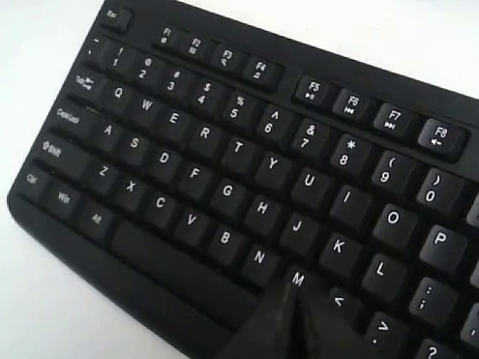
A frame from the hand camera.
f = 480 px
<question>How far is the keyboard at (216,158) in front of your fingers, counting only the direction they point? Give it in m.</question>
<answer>Around 0.112 m</answer>
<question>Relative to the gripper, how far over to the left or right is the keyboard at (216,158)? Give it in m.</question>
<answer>0.034 m to the left</answer>
